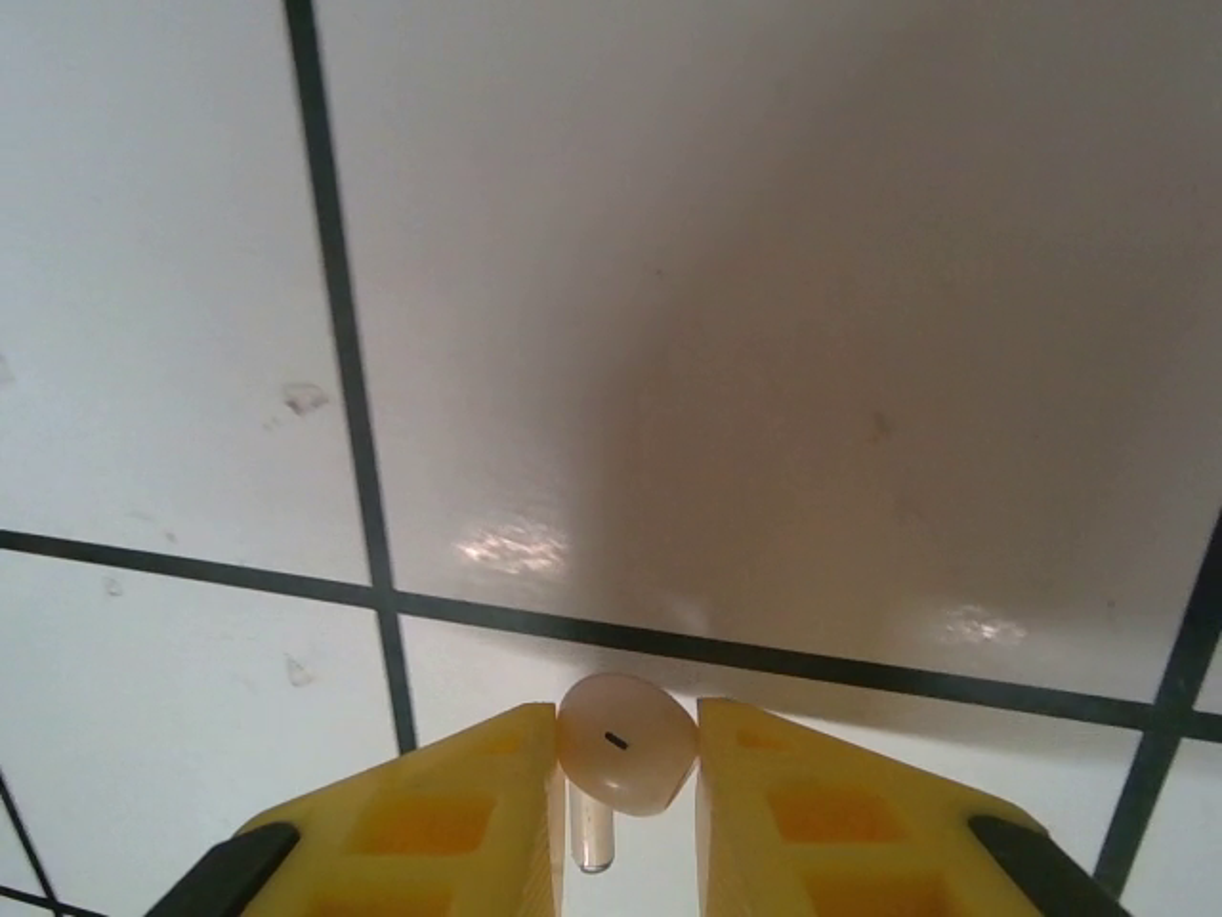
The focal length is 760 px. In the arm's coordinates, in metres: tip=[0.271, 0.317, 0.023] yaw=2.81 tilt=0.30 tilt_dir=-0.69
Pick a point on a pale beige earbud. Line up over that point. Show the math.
Pale beige earbud: at (625, 736)
Going straight down, the gripper lands at: (627, 745)
Gap right in the image ≈ 0.000 m
Gap up in the image ≈ 0.001 m
Image right, in the arm's axes = (cos(yaw), sin(yaw)) = (cos(2.81), sin(2.81)) = (-0.946, 0.326)
Image up, in the arm's axes = (-sin(yaw), cos(yaw)) = (-0.326, -0.946)
Move = gap right × image right + gap up × image up = 0.000 × (-0.946, 0.326) + 0.001 × (-0.326, -0.946) = (0.000, -0.001) m
New position = tip + move = (0.271, 0.317) + (0.000, -0.001) = (0.271, 0.316) m
Length of the move = √(0.000² + (-0.001)²) = 0.001 m
Lined up before the move (within 0.02 m)? 0.001 < 0.02, so yes
